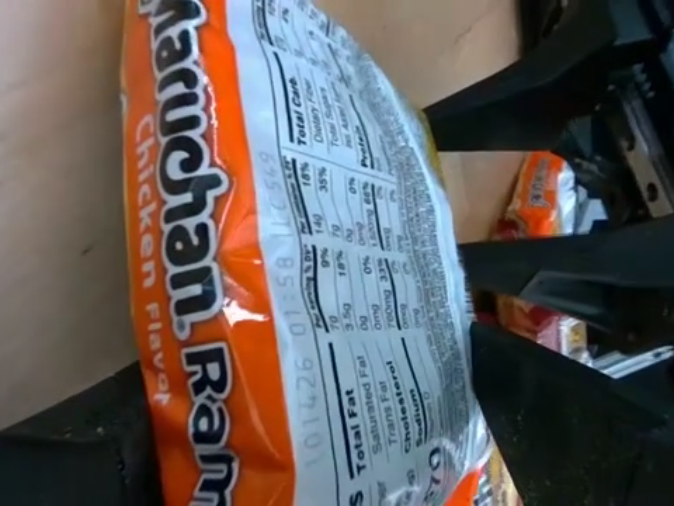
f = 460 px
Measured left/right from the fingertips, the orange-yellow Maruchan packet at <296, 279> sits 0.4 inches to the left.
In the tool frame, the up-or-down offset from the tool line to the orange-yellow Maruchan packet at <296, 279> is 1.1 inches up.
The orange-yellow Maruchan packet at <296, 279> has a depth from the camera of 2.7 inches.
